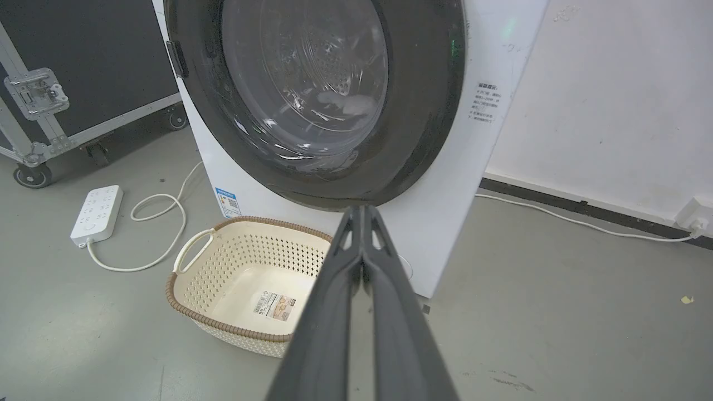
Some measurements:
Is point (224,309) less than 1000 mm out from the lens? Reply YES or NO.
YES
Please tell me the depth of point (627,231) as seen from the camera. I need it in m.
about 0.829 m
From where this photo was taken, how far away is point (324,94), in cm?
about 46.4 cm
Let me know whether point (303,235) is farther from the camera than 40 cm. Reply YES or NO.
YES
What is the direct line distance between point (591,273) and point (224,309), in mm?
about 938 mm
